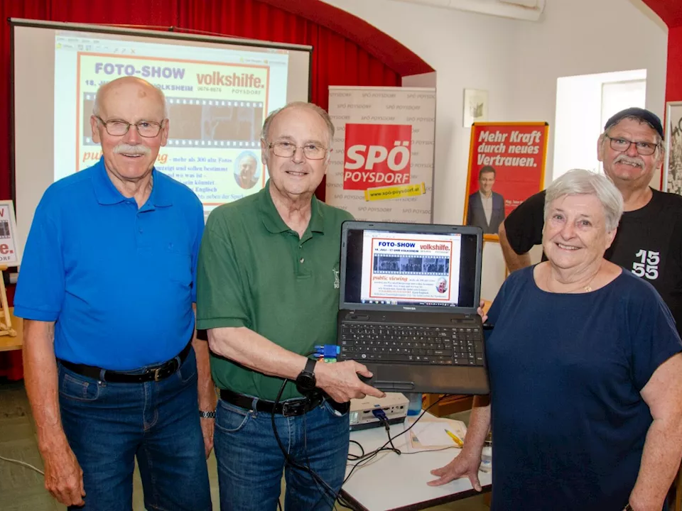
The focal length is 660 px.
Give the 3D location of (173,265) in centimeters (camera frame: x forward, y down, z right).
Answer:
(178, 3, -45)

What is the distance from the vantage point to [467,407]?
3469mm

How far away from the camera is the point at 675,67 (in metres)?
4.45

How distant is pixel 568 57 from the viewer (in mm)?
5827

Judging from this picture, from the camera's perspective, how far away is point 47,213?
1.68 metres

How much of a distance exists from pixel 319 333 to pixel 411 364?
24cm

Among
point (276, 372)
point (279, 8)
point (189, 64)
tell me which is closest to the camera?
point (276, 372)

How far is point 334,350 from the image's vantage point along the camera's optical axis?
1.58 m

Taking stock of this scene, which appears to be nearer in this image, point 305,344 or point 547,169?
point 305,344

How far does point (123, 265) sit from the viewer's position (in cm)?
172

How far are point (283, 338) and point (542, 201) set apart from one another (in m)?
1.28

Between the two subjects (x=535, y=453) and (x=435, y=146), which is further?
(x=435, y=146)

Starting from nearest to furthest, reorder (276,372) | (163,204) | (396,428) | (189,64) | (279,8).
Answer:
(276,372)
(163,204)
(396,428)
(189,64)
(279,8)

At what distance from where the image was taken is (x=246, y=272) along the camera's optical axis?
5.18 ft

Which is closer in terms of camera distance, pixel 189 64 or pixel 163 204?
pixel 163 204

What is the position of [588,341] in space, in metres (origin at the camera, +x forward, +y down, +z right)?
(1.46, 0.19, 0.56)

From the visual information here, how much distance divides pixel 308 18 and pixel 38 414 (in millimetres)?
4818

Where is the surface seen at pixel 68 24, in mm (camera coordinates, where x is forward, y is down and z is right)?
(4298, -1481, -1743)

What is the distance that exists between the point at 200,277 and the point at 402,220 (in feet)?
14.1

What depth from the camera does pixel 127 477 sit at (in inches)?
72.5

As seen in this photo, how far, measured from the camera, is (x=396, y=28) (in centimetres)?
574

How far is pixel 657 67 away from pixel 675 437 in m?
4.34

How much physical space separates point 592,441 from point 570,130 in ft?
16.7
